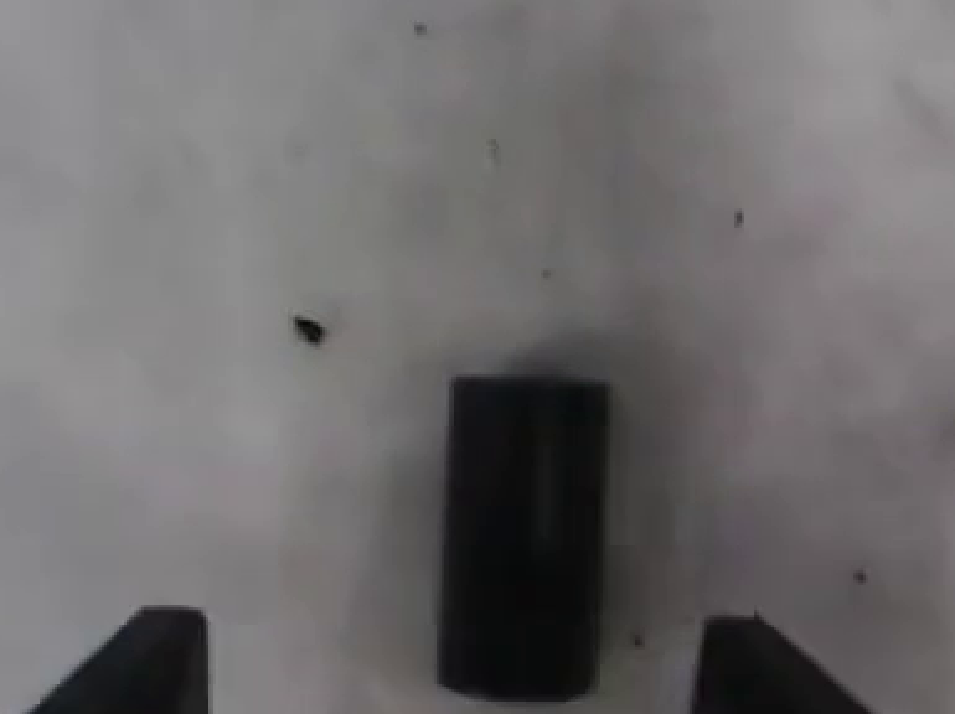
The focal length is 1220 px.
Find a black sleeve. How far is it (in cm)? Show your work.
Location: (524, 536)
Opposite edges: (515, 699), (533, 377)
Apparent size = sqrt((533 - 515)^2 + (699 - 377)^2) = 323 px
Actual size ≈ 3.5 cm
Depth = focal length * actual size / apparent size = 1220 * 3.5 / 323 = 13.2 cm
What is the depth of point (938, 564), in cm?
14.0
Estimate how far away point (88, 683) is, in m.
0.10
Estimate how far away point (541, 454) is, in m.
0.13
